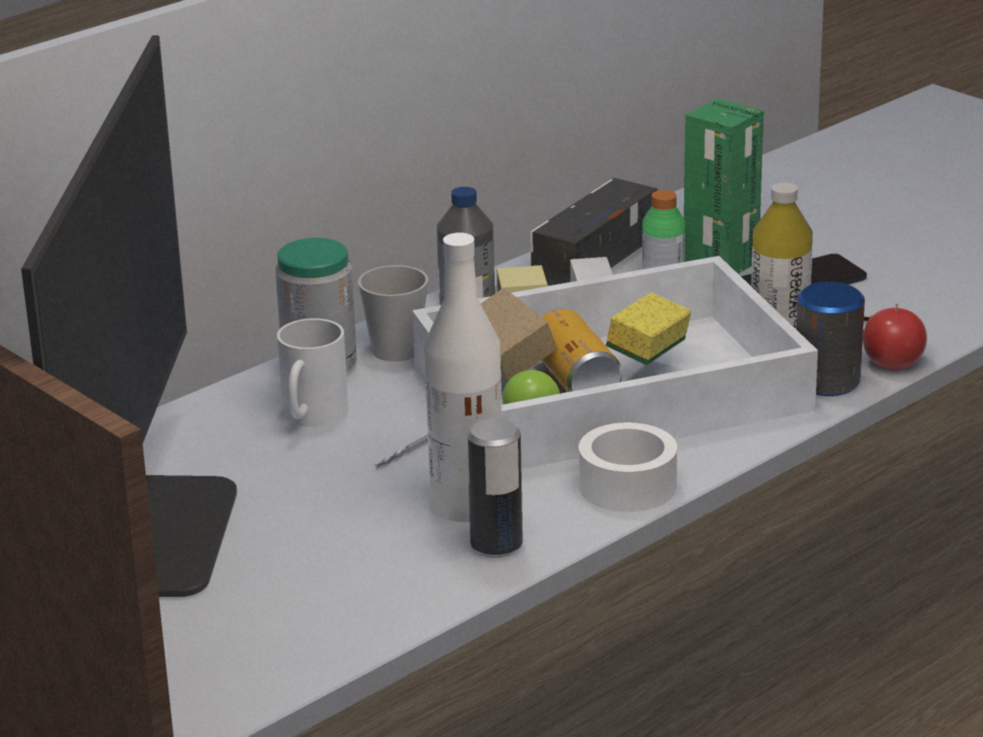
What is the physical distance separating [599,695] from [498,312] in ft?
2.510

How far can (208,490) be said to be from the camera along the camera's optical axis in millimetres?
2485

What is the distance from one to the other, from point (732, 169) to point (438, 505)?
65.6cm

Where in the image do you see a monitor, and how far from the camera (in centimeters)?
(127, 308), 233.1 centimeters

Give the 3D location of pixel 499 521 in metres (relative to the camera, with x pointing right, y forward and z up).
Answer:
(0.008, 2.352, -0.151)

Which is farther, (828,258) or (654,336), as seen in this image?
(828,258)

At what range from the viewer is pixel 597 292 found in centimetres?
275.9

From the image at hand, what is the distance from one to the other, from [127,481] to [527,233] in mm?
1480

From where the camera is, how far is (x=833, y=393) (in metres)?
2.648

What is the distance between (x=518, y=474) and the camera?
2344 millimetres

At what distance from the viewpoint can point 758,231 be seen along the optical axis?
2.728m

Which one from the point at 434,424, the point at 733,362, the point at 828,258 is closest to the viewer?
the point at 434,424

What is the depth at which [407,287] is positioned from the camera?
9.099 ft

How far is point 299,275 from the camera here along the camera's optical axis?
2.655 meters

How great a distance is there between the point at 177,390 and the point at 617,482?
29.95 inches

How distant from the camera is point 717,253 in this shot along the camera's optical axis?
9.564ft

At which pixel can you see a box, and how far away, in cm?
(592, 229), 290.1 cm

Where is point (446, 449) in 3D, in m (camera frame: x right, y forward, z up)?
(-0.046, 2.402, -0.081)

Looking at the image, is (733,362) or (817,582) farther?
(817,582)
